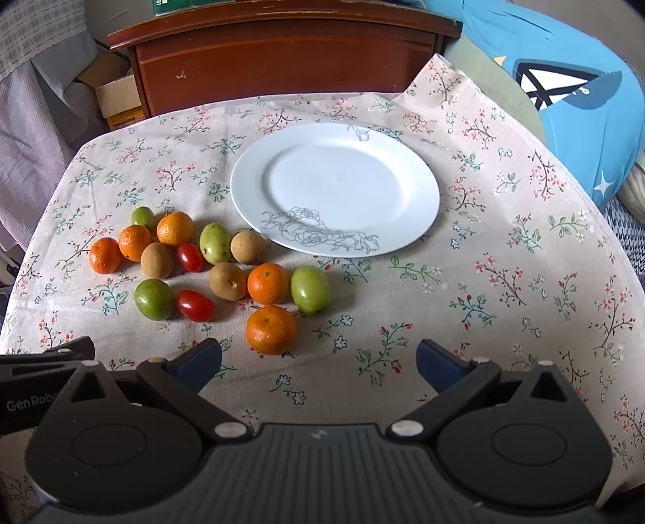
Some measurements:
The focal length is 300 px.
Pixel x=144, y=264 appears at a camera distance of 21 centimeters.
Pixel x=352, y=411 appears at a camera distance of 17 centimeters.
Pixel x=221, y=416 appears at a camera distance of 6 centimeters.
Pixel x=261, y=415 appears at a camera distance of 17 centimeters.
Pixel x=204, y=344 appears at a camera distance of 12 centimeters.
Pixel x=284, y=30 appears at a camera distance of 29 centimeters.
